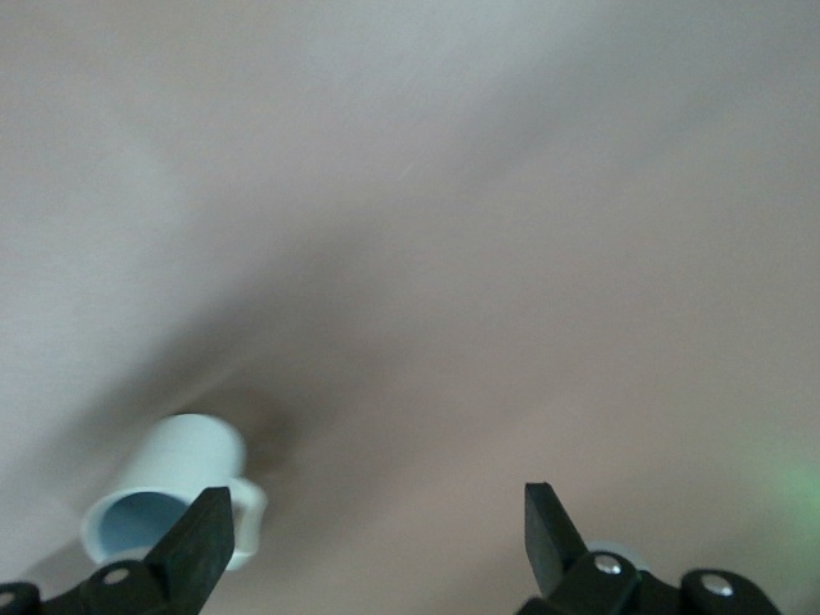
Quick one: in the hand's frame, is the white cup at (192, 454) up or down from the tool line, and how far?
Down 6.5 cm.
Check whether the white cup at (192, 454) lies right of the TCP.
No.
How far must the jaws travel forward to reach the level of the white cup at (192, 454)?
18.3 cm.
